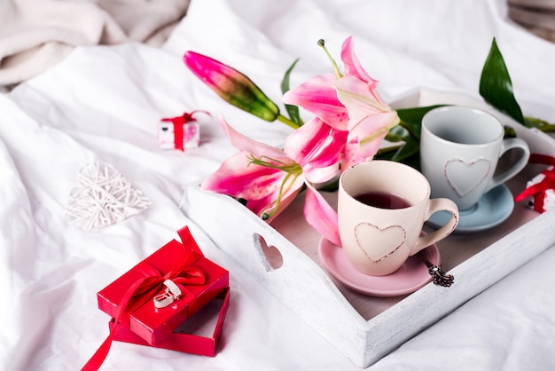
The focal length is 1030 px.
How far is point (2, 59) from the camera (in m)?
1.291
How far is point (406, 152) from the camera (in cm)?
101.8
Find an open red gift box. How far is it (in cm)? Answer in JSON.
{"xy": [159, 287], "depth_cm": 88.4}
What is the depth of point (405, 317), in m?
0.855
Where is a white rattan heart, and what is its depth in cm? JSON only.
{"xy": [103, 198], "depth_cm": 103.5}
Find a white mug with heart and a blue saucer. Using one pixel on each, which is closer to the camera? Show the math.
White mug with heart: pixel (386, 215), depth ≈ 84.7 cm
Blue saucer: pixel (480, 212), depth ≈ 99.2 cm
Depths: 84.7 < 99.2
Answer: white mug with heart
